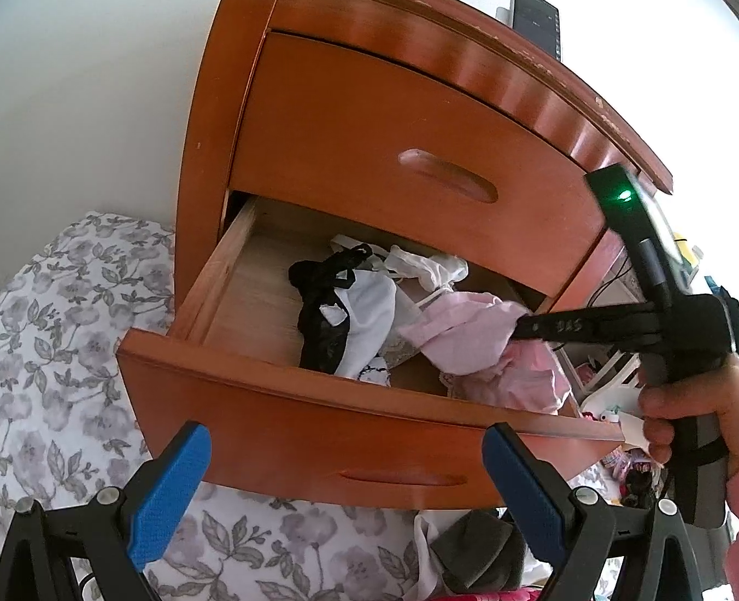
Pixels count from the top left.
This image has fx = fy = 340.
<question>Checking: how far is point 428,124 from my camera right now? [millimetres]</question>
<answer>Depth: 249 mm.</answer>
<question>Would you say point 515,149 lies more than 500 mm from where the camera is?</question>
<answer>no</answer>
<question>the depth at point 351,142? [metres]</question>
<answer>Roughly 0.257 m from the viewpoint.</answer>
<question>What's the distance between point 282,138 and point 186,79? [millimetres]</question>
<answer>~464 mm</answer>
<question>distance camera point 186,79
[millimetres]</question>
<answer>About 474 mm.</answer>
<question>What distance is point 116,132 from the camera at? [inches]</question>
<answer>Its depth is about 19.8 in.</answer>
